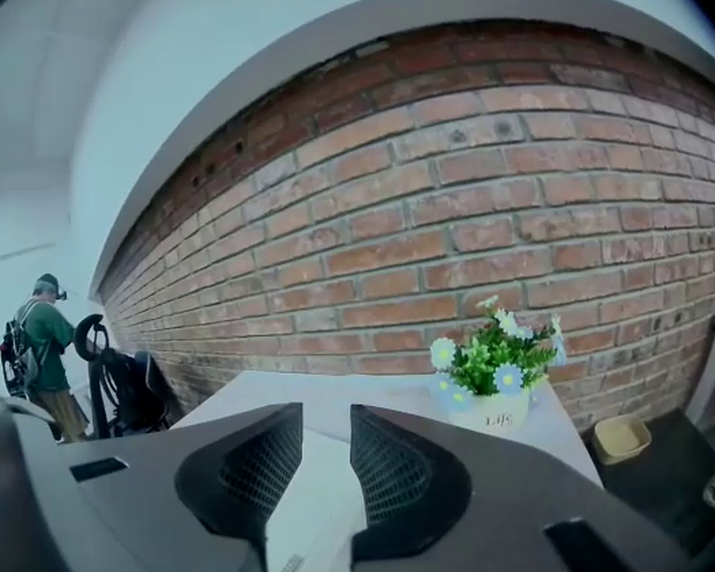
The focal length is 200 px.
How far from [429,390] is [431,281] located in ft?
0.700

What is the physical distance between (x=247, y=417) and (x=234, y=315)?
558 millimetres

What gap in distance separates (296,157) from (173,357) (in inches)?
42.62

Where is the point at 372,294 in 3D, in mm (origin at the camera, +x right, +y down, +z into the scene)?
(30, 18, 414)

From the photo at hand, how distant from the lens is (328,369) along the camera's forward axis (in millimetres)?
486

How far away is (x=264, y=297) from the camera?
493 millimetres

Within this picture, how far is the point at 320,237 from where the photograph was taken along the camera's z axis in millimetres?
417

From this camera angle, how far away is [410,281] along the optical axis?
0.387 metres

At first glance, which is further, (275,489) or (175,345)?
(175,345)

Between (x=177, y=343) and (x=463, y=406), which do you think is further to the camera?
(x=177, y=343)

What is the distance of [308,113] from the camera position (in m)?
0.360

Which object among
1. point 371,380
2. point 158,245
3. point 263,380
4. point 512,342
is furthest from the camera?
point 158,245

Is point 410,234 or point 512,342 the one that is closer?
point 512,342

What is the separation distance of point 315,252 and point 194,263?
46.0 centimetres

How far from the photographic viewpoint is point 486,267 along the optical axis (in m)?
0.344

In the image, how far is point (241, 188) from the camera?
443 millimetres

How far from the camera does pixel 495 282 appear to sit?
34.5 centimetres

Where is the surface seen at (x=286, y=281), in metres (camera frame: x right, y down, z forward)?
(-0.165, -0.012, 0.463)

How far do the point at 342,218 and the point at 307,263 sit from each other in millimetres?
123

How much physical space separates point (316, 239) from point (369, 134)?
231mm

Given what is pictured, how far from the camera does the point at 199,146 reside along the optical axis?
44.7cm

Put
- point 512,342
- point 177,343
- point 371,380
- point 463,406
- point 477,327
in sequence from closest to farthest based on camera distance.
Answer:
point 463,406
point 512,342
point 477,327
point 371,380
point 177,343

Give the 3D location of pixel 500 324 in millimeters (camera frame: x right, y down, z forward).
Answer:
(179, 45, 232)
